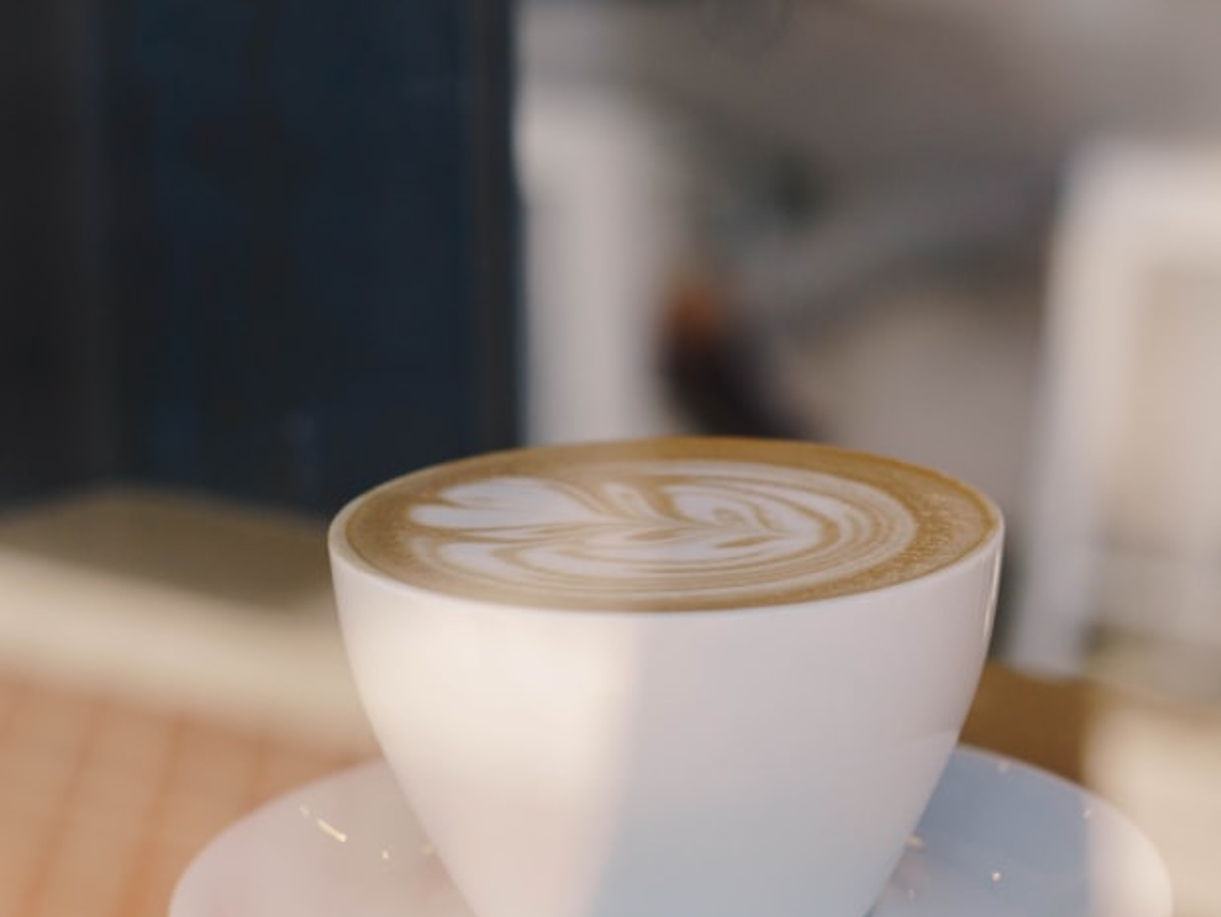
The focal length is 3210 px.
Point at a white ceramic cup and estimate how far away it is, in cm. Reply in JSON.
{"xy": [668, 688], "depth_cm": 47.7}
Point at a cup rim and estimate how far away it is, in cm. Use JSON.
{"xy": [696, 613], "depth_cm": 47.7}
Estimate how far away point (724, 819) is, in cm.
49.0
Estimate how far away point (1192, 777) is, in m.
0.641
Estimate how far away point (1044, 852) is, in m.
0.550
